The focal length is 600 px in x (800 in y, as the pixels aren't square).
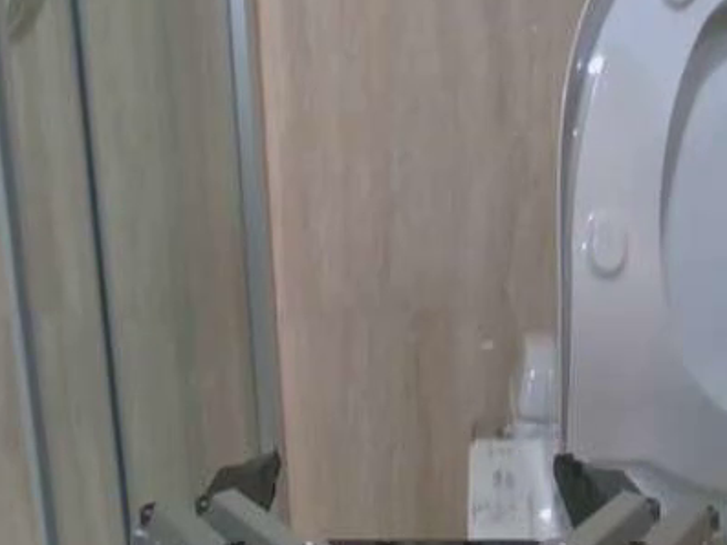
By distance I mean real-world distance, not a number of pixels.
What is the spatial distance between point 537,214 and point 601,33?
302mm

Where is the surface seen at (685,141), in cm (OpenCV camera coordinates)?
(32.3, -9.9, 57.9)

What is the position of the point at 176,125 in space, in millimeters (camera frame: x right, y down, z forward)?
(-244, -144, 788)

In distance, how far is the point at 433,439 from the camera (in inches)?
36.67

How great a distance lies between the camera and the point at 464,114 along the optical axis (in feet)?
2.84

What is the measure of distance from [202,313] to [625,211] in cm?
53.4

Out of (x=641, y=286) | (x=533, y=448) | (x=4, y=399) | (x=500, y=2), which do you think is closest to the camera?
(x=641, y=286)

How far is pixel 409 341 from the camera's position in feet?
3.01

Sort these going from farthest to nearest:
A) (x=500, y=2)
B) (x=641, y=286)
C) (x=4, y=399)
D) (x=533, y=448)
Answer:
(x=4, y=399) → (x=500, y=2) → (x=533, y=448) → (x=641, y=286)

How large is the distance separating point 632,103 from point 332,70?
45.6cm

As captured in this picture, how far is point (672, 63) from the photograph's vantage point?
56.3cm

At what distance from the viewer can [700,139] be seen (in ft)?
1.89

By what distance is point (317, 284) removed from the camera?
91.9 cm

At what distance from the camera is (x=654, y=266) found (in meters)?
0.52

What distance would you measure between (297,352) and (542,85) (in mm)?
475

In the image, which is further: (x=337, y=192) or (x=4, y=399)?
(x=4, y=399)

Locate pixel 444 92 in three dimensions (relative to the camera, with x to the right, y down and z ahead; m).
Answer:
(0.117, -0.198, 0.867)

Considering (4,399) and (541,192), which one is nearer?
(541,192)

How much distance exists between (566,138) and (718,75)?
0.16 meters

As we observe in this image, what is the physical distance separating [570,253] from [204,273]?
0.49 m

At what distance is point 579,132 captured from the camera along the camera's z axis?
58.4 cm

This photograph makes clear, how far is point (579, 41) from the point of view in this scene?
1.964ft

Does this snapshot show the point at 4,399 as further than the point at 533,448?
Yes
